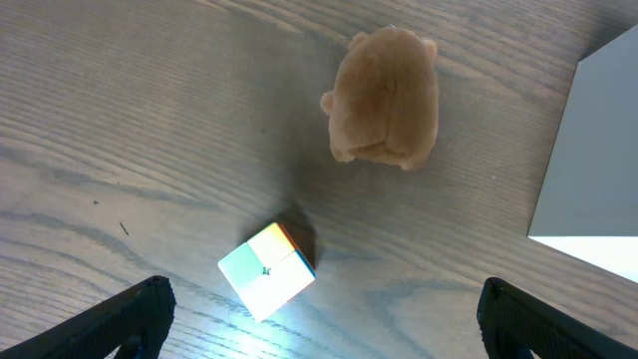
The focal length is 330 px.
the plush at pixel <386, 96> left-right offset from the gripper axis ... Right by 4.5 cm
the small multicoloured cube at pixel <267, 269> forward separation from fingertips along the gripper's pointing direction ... 10.2 cm
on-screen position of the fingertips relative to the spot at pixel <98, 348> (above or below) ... Above
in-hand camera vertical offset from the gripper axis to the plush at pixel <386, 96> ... Up by 2.6 cm
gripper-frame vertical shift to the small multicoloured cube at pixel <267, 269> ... Down by 8.1 cm
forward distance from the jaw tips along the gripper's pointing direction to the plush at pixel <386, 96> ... 15.4 cm
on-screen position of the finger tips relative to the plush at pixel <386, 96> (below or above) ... Below
